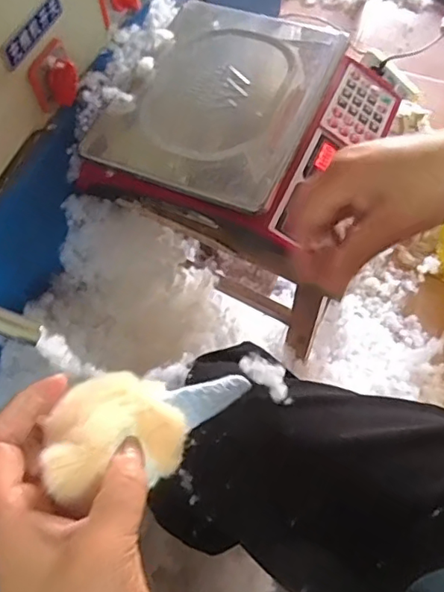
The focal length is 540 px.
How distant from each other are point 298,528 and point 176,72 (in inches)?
20.84

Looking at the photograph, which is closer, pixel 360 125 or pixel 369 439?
pixel 369 439

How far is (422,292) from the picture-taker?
1073 mm

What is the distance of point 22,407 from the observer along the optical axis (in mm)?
265

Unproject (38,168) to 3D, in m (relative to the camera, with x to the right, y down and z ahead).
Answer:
(-0.213, -0.148, 0.614)

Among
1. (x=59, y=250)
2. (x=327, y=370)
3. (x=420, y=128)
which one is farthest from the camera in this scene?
(x=420, y=128)

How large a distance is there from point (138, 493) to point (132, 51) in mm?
569

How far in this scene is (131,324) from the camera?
67.8 centimetres

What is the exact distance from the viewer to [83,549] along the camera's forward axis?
218 millimetres

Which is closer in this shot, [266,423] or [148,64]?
[266,423]

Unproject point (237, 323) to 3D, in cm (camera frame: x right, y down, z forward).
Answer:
(2.3, 4.2, 82.3)

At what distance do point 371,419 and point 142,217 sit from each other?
390 mm

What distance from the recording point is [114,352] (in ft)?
2.150

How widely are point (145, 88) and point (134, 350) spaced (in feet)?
1.048

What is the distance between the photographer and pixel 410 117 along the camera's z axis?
3.922 ft

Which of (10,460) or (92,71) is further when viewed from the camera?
(92,71)

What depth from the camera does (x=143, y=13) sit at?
0.663 m

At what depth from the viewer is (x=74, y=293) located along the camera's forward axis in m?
0.704

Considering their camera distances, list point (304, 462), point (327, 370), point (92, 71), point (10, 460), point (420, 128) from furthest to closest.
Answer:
point (420, 128) → point (327, 370) → point (92, 71) → point (304, 462) → point (10, 460)

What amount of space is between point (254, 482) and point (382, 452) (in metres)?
0.100

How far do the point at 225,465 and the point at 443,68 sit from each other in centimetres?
130.9

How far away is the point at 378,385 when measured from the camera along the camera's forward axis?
3.105 ft

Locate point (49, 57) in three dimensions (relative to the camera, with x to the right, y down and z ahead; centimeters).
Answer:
(-18.0, -25.0, 54.7)
